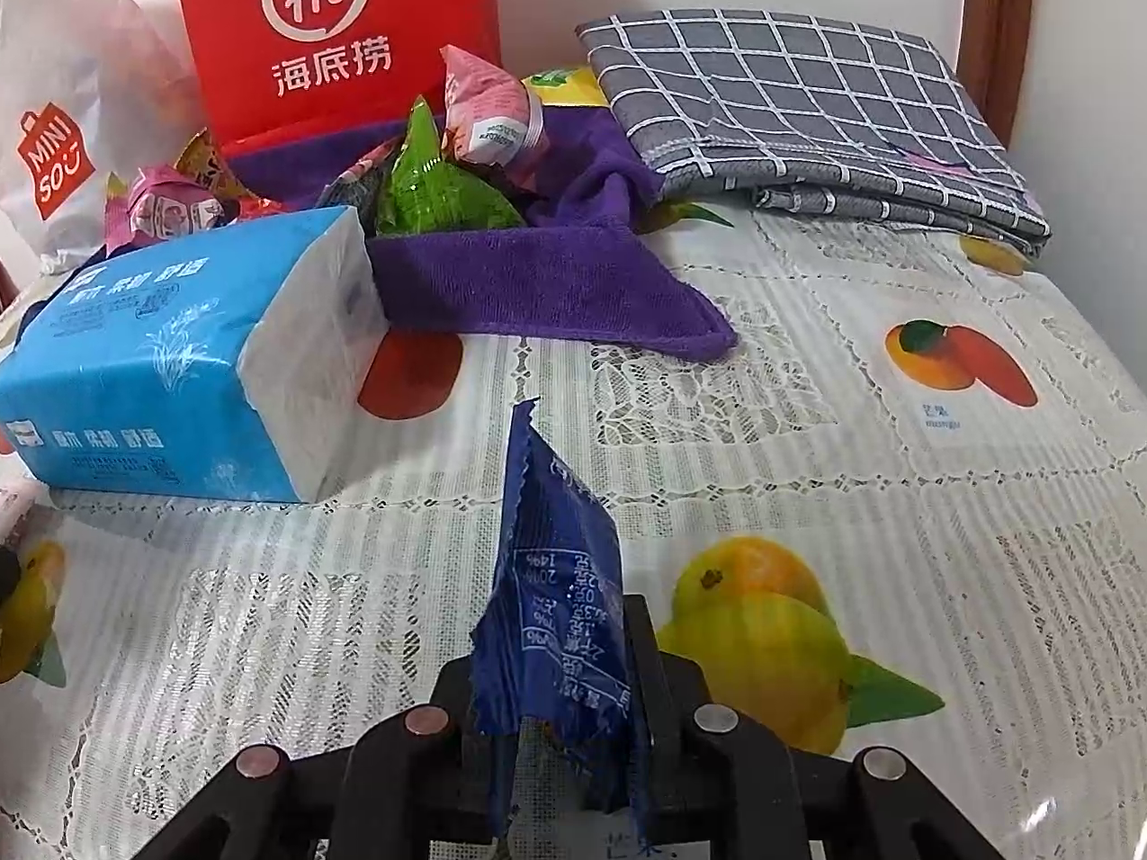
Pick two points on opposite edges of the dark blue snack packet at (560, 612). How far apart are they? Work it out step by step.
Actual size ≈ 2.3 cm
Opposite edges: (480, 619), (621, 607)
Size in pixels = √((621 - 480)² + (619 - 607)²) = 142 px
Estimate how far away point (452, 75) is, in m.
0.23
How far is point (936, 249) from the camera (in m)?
0.26
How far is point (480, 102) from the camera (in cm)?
21.8
